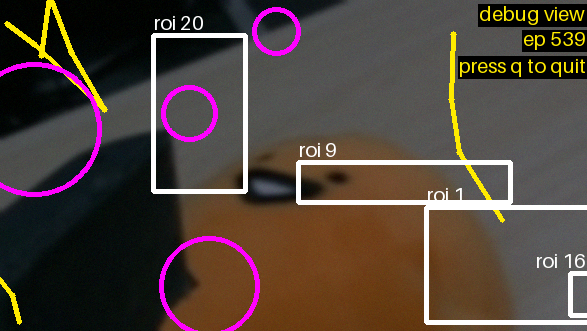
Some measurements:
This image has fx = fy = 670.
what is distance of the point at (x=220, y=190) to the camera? 204 mm
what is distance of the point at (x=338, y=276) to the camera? 169 mm
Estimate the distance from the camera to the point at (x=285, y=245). 177 mm
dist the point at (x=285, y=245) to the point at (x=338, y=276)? 17 mm
